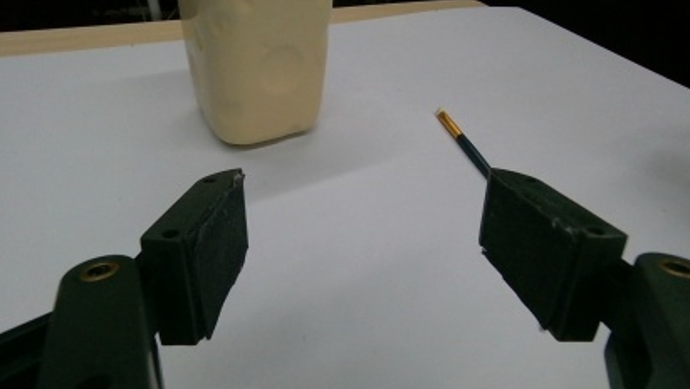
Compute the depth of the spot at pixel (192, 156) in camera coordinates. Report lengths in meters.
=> It's about 0.257 m away.
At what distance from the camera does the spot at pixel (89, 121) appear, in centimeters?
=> Roughly 26.9 cm from the viewpoint.
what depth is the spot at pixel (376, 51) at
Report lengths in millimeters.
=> About 417 mm.
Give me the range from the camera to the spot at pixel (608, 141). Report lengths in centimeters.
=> Around 34.9 cm.
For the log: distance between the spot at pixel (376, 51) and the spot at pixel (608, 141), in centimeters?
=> 25.4 cm or so.
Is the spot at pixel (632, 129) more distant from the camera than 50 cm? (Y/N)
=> N
